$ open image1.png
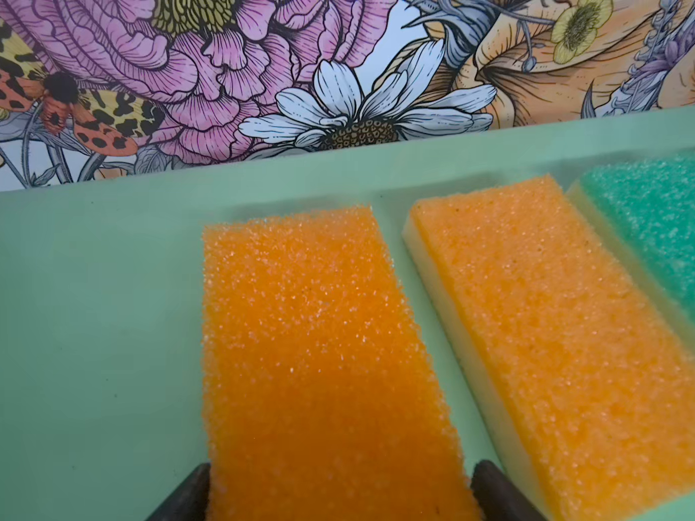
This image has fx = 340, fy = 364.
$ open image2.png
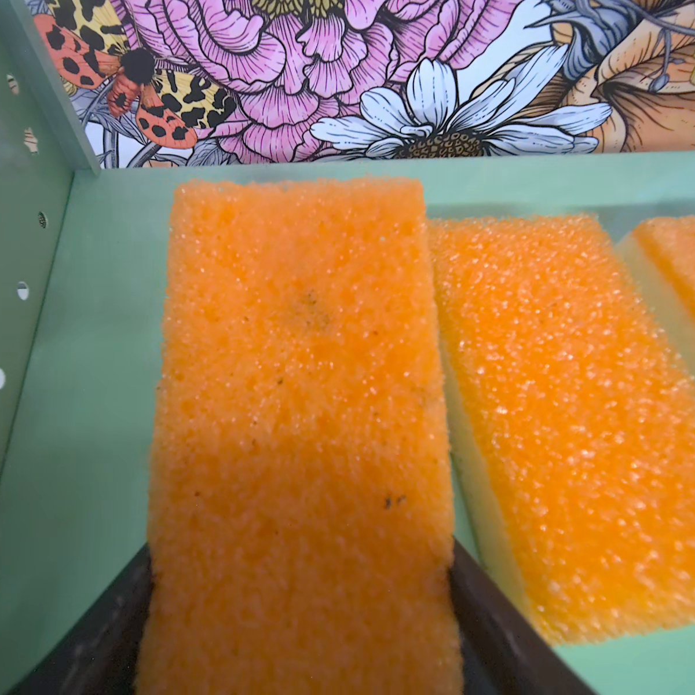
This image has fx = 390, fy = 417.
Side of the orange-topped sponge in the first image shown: right.
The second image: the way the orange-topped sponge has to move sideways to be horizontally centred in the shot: left.
